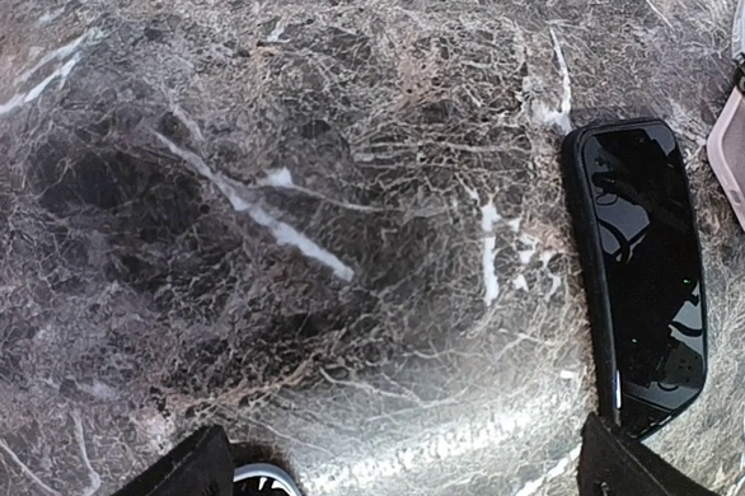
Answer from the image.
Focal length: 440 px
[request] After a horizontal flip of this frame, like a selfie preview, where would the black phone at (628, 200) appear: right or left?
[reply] Left
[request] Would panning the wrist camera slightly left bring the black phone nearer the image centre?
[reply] No
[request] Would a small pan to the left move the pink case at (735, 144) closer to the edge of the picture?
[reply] Yes
